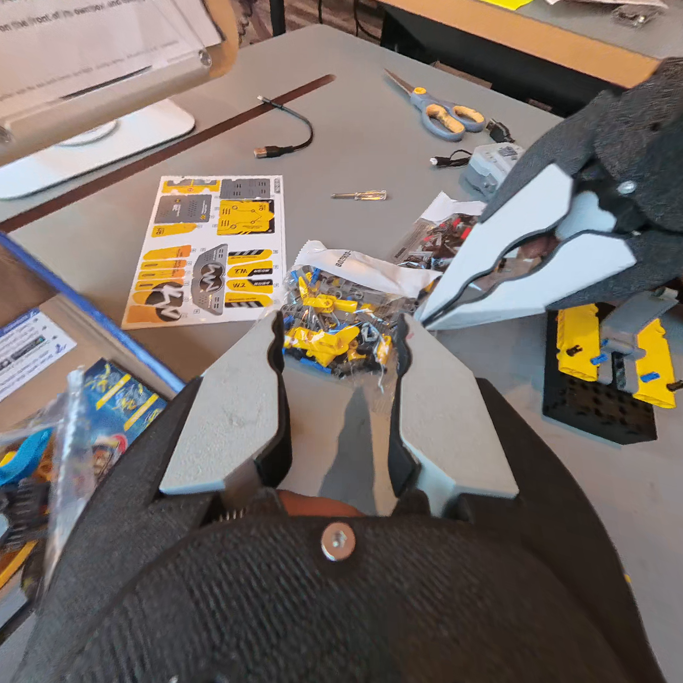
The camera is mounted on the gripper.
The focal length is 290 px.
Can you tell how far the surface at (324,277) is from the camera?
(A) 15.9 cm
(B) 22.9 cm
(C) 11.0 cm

(B)

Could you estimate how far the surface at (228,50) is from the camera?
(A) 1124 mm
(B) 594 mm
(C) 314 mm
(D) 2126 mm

(C)

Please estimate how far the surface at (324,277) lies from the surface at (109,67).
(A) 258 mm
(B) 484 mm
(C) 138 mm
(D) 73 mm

(A)

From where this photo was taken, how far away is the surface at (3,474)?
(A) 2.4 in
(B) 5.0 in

(B)

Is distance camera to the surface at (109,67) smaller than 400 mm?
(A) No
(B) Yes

(B)

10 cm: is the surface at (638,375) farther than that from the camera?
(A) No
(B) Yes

(B)

